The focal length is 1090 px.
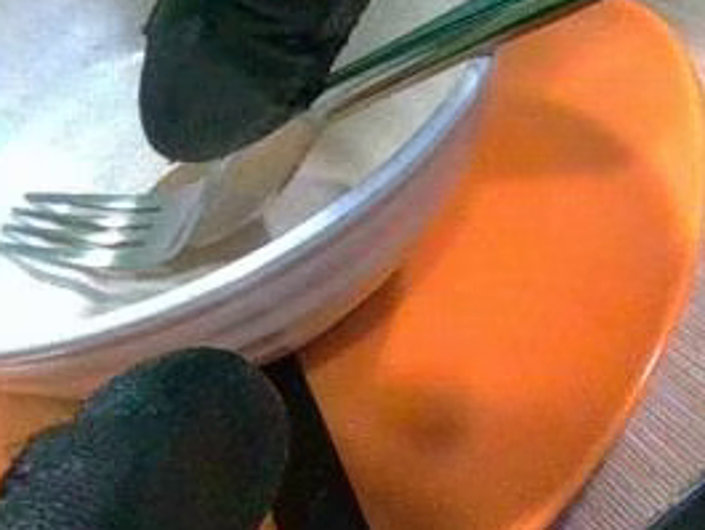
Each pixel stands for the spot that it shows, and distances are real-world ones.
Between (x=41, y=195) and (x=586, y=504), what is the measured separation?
14.9 centimetres

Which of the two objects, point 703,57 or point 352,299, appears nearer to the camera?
point 352,299

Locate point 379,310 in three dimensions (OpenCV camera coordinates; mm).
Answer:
(6, 10, 234)

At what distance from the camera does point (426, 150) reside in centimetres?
17.4

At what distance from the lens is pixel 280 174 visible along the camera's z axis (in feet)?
0.748

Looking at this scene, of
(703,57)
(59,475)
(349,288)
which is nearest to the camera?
(59,475)

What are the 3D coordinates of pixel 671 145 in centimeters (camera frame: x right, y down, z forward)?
(6.9, -2.6, 22.9)

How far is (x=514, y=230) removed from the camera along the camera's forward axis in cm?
23.7

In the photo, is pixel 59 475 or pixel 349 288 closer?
pixel 59 475

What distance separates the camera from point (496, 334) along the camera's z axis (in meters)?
0.221

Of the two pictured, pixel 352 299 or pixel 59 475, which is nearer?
pixel 59 475

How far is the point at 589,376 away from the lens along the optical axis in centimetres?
20.3

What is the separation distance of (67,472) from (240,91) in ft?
0.395

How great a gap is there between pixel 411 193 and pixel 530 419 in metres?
0.054

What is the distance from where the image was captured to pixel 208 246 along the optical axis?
9.77 inches

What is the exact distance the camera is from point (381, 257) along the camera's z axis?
185 millimetres

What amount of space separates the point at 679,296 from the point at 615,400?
0.083 feet

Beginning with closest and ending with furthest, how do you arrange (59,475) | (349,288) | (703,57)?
1. (59,475)
2. (349,288)
3. (703,57)

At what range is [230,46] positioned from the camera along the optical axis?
0.176 m

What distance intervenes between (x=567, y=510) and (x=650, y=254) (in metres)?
0.056

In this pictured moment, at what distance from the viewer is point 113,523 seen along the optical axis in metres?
0.069

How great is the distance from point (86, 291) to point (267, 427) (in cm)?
16.3

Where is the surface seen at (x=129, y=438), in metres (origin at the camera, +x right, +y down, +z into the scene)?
(-0.015, 0.012, 0.076)
